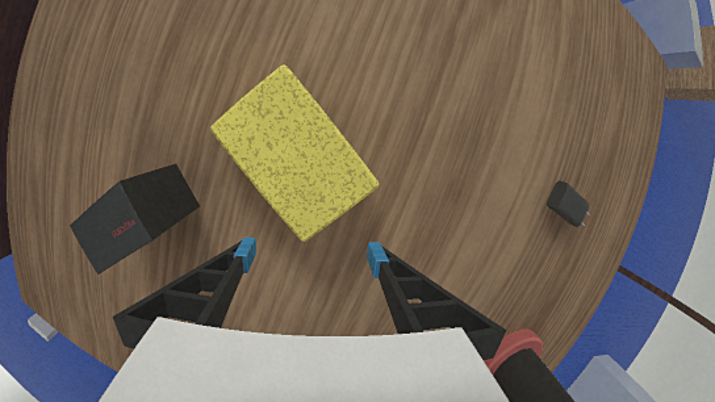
Input: fingers to the sponge seen at column 293, row 154 how far
Use a full sentence.
Output: The sponge seen at column 293, row 154 lies roughly 0.057 m from the fingertips.
Input: How much higher or lower than the tool line is the box seen at column 133, row 216, as seen by the wrist camera? Use a full sentence.
Output: The up/down offset of the box seen at column 133, row 216 from the tool axis, in the gripper's frame, is 0.021 m up.
Input: Which horizontal and vertical shift centers the end effector on the plug? Use a full sentence.
Output: Before approaching the plug, the arm must first move 0.234 m to the right and 0.006 m up.
Input: Sideways and up-down adjustment to point the claw at the spot at pixel column 532, row 67? Use a full sentence.
Output: Depth aside, aligning with the spot at pixel column 532, row 67 needs a move of 0.194 m to the right and 0.128 m up.
Input: how far up or down should you move the gripper, in its own frame, to line up on the spot at pixel column 609, row 168? Use a full sentence.
Output: In tool coordinates, the vertical delta from the gripper's pointing axis to the spot at pixel column 609, row 168 is 0.038 m up.
Input: Which way is the spot at pixel column 124, row 150 from the fingertips, left or right, and how far? Use a full sentence.
Output: In the left-right direction, the spot at pixel column 124, row 150 is displaced from the claw by 0.166 m to the left.
